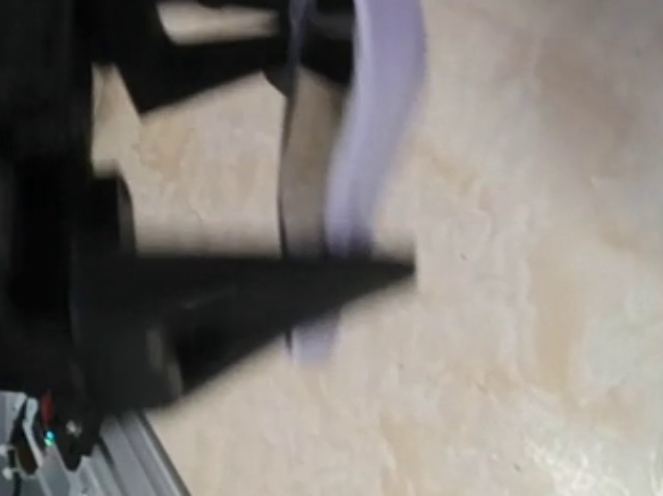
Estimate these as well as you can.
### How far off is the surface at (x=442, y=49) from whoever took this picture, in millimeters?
412 mm

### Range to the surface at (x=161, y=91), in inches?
10.0 in

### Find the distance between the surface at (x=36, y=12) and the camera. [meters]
0.173 m

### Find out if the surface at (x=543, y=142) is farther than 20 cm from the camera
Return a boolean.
True

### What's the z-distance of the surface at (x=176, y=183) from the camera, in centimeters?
58.6 cm

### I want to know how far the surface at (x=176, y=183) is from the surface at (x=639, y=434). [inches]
14.0 in

